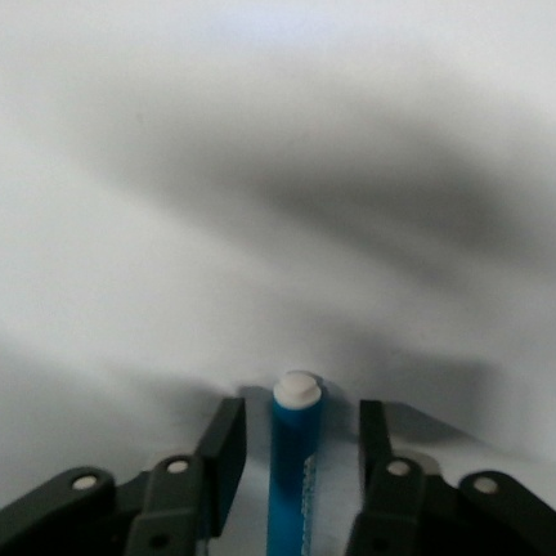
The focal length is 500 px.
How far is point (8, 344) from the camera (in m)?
0.175
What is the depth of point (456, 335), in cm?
15.5
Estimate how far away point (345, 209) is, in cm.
14.9
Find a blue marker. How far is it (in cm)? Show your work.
Position in the image: (299, 394)
Opposite edges: (270, 463), (314, 465)
Apparent span = √((314 − 270)² + (465 − 463)²) = 44 px
Actual span ≈ 1.4 cm
Distance = focal length × actual span ÷ apparent span = 500 × 1.4 ÷ 44 = 15.9 cm
